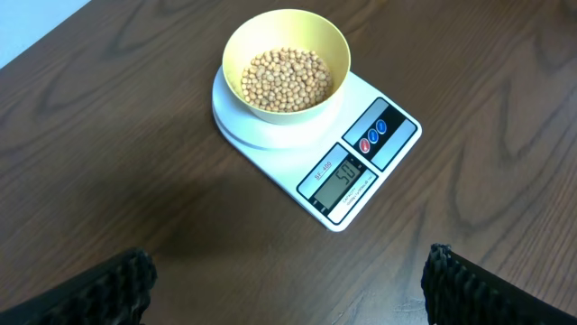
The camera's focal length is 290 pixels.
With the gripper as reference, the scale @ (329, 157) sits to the right.
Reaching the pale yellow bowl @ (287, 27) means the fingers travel 0.4 centimetres to the left, 6.4 centimetres up and 26.2 centimetres forward.
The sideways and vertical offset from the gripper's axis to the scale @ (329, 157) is 4.0 centimetres to the right and 5.5 centimetres down.
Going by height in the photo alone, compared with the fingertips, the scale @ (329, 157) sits higher.
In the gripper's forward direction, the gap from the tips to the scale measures 20.1 centimetres.
